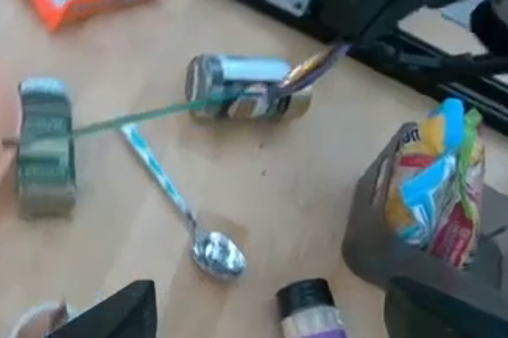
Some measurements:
The distance from the fingertips to the spoon near (x=218, y=256) is 300 millimetres.
The distance from the fingertips to the can near (x=222, y=75) is 368 millimetres.
The distance from the fingertips to the food packet near (x=457, y=226) is 328 millimetres.
